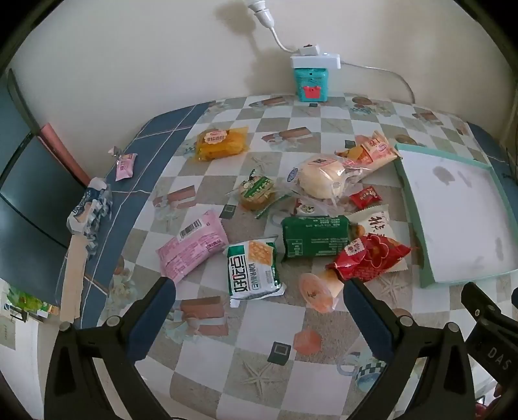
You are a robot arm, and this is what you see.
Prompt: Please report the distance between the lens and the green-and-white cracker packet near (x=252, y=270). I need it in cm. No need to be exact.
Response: 21 centimeters

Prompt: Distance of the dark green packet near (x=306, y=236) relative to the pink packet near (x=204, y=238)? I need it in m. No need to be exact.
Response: 0.12 meters

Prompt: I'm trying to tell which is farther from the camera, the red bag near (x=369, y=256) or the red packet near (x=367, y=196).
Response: The red packet

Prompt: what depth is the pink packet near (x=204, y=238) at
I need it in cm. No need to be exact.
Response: 23 centimeters

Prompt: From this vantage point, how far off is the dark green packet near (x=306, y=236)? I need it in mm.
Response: 210 millimeters

